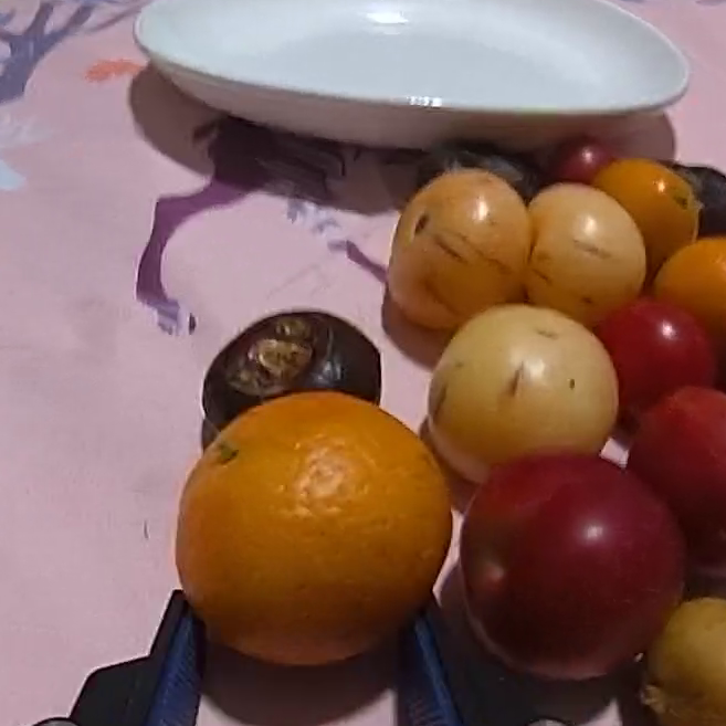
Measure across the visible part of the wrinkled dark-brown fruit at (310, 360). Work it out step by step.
Real span ≈ 3.9 cm
Edges: (203, 387), (373, 345)
Span in the image = sqrt((373 - 203)^2 + (387 - 345)^2) = 175 px
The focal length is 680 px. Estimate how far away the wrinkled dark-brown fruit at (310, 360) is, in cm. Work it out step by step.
Depth = focal length * real span / span in the image = 680 * 3.9 / 175 = 15.2 cm
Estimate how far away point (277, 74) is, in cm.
27.7
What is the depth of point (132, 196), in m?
0.227
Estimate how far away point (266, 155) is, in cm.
23.8
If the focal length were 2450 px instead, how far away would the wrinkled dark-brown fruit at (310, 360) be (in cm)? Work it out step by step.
Depth = focal length * real span / span in the image = 2450 * 3.9 / 175 = 54.6 cm
